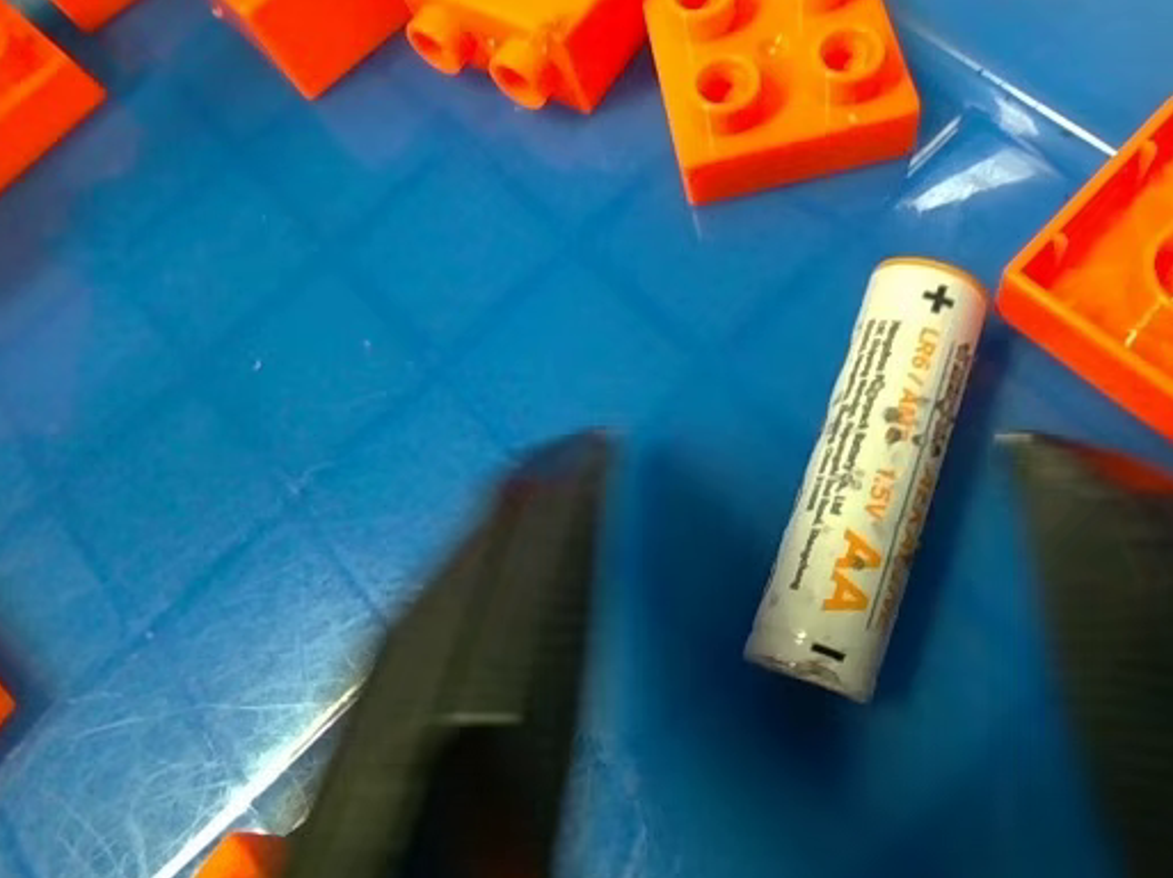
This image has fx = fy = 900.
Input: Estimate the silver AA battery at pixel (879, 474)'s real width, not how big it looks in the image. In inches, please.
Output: 0.5 inches
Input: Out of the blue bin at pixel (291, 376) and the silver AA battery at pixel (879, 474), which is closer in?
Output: the silver AA battery
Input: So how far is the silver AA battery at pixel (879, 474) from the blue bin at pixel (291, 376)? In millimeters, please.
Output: 83 millimeters
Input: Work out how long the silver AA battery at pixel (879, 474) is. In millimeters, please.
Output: 51 millimeters
